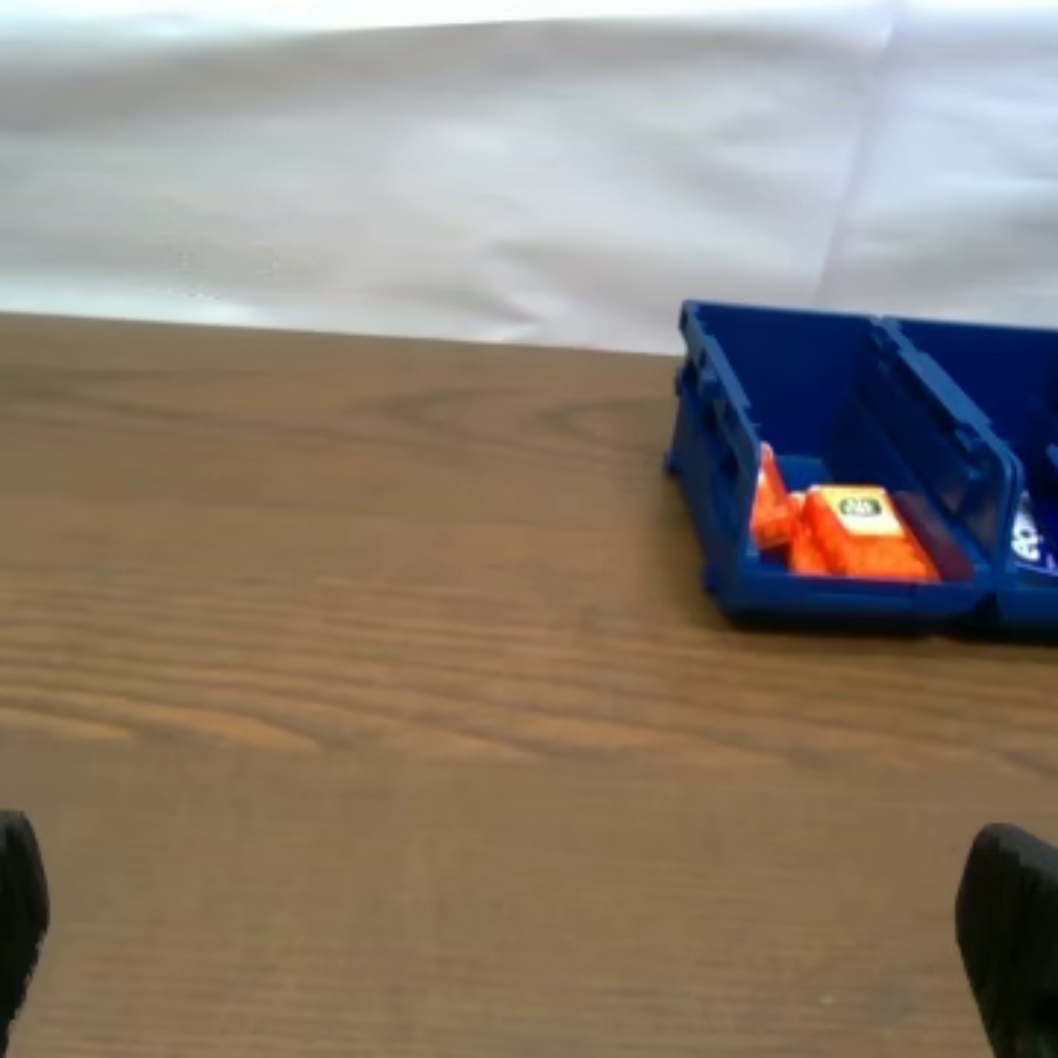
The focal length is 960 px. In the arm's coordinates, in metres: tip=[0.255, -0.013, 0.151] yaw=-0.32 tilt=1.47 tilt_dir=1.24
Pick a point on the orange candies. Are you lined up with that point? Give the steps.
Orange candies: at (841, 527)
Spot straight below the gripper: below the image
Gap right in the image: about 0.141 m
Gap up in the image: about 0.277 m
Image right, in the arm's axes = (cos(yaw), sin(yaw)) = (cos(-0.32), sin(-0.32)) = (0.949, -0.315)
Image up, in the arm's axes = (-sin(yaw), cos(yaw)) = (0.315, 0.949)
Move = gap right * image right + gap up * image up = 0.141 * (0.949, -0.315) + 0.277 * (0.315, 0.949) = (0.221, 0.218) m
Target = tip + move = (0.255, -0.013) + (0.221, 0.218) = (0.476, 0.205) m
Distance to move = sqrt(0.221^2 + 0.218^2) = 0.310 m
Lined up (within 0.02 m)? 0.310 >= 0.02, so no
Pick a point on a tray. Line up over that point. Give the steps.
Tray: at (853, 601)
Spot straight below the gripper: below the image
Gap right in the image: about 0.140 m
Gap up in the image: about 0.242 m
Image right, in the arm's axes = (cos(yaw), sin(yaw)) = (cos(-0.32), sin(-0.32)) = (0.949, -0.315)
Image up, in the arm's axes = (-sin(yaw), cos(yaw)) = (0.315, 0.949)
Move = gap right * image right + gap up * image up = 0.140 * (0.949, -0.315) + 0.242 * (0.315, 0.949) = (0.209, 0.186) m
Target = tip + move = (0.255, -0.013) + (0.209, 0.186) = (0.464, 0.173) m
Distance to move = sqrt(0.209^2 + 0.186^2) = 0.280 m
Lined up already (within 0.02 m)? 0.280 >= 0.02, so no
